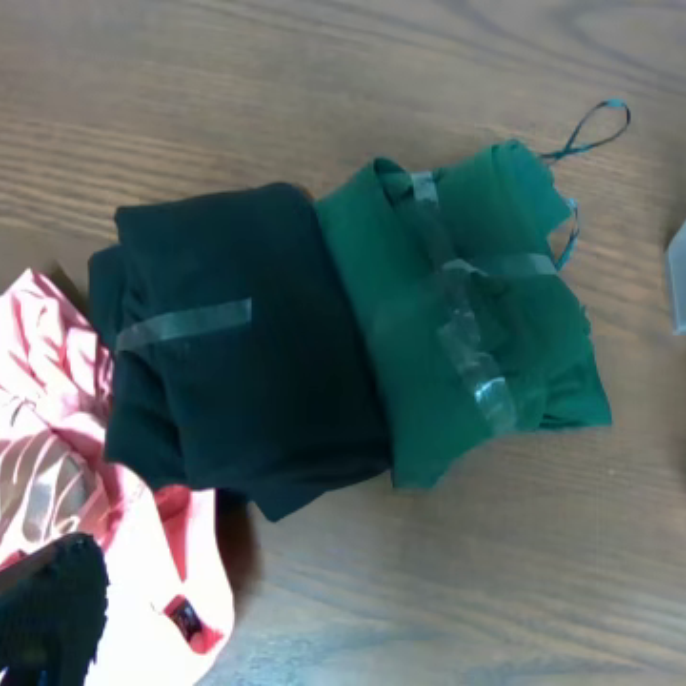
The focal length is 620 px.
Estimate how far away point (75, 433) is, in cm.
28.5
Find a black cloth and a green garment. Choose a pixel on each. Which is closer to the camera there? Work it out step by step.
Black cloth: pixel (244, 403), depth ≈ 29.2 cm
Green garment: pixel (393, 235), depth ≈ 34.0 cm
Depths: 29.2 < 34.0
Answer: black cloth
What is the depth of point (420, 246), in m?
0.336
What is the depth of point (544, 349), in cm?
32.4
